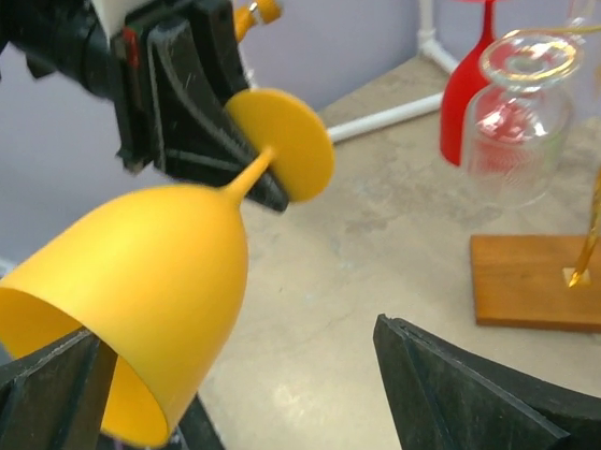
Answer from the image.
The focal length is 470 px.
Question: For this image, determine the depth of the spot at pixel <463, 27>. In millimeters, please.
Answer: Approx. 863 mm.

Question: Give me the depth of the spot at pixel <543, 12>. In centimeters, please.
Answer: Approx. 72.8 cm.

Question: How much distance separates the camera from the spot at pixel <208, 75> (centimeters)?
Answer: Approx. 25.5 cm.

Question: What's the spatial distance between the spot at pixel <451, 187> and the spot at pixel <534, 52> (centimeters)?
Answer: Approx. 39.0 cm.

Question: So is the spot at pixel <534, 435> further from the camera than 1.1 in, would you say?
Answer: Yes.

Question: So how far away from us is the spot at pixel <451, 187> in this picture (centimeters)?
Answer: Approx. 69.7 cm.

